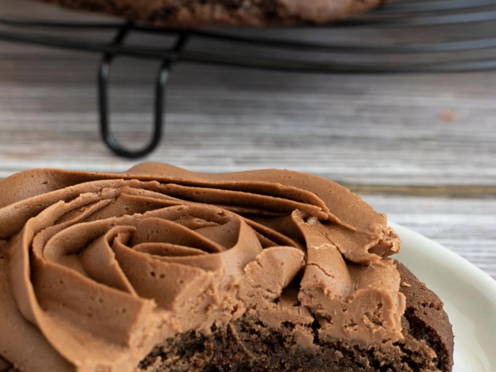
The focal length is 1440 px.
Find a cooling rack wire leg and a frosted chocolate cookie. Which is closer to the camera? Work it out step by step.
Cooling rack wire leg: pixel (157, 96), depth ≈ 31.8 cm
Frosted chocolate cookie: pixel (157, 301), depth ≈ 23.1 cm
Depths: 23.1 < 31.8
Closer: frosted chocolate cookie
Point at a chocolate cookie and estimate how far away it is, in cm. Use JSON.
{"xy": [166, 367], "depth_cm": 23.7}
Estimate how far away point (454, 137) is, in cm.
33.5
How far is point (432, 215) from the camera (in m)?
0.303
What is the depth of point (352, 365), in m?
0.239
